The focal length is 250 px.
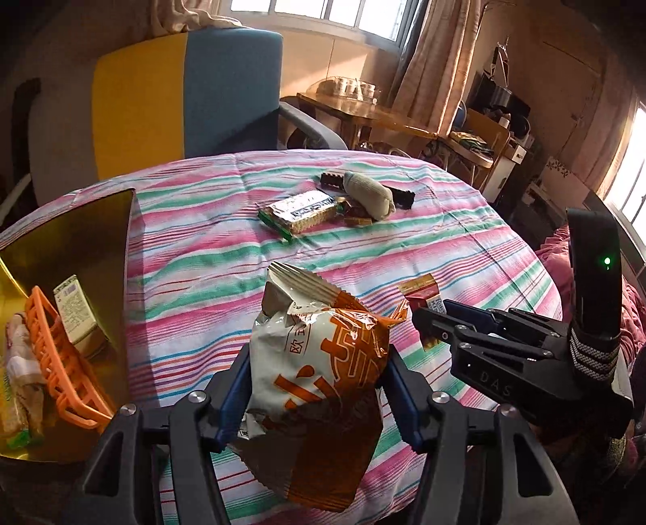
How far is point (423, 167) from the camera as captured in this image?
536mm

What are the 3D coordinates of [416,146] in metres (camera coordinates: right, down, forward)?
(0.482, -0.661, 1.014)

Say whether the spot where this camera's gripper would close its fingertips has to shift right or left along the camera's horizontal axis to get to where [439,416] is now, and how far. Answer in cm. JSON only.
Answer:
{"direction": "right", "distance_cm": 4.0}

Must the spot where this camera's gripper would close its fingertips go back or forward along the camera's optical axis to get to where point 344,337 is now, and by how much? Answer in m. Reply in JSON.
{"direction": "back", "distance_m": 0.035}

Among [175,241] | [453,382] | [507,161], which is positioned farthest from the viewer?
[507,161]

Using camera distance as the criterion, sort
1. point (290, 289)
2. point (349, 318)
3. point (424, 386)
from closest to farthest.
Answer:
point (424, 386) < point (349, 318) < point (290, 289)

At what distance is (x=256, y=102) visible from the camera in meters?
0.739

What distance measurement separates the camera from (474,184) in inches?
61.87

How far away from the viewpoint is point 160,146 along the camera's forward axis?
68.2 centimetres

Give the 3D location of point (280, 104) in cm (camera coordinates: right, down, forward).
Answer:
(-14.7, -71.5, 80.5)

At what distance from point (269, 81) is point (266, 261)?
874 millimetres

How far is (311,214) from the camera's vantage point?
0.297 meters

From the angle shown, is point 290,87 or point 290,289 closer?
point 290,289

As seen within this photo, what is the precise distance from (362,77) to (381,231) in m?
1.347

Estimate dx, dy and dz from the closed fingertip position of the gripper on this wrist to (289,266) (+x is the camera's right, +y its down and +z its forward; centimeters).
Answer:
(-1.5, -4.3, 0.2)

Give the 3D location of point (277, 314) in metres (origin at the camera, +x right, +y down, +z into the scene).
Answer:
(-0.019, 0.015, 0.115)

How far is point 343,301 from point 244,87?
960 mm

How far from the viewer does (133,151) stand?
63.5 cm

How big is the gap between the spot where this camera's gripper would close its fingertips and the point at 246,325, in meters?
0.093

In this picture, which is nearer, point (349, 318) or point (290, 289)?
point (349, 318)

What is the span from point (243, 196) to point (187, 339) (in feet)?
0.710

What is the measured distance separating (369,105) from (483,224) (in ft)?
3.473

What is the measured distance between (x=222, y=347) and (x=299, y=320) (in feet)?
0.368

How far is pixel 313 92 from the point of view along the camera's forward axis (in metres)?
1.064

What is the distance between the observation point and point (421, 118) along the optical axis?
119.1cm

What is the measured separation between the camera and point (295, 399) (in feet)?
0.282

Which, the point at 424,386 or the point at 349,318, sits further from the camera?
the point at 349,318
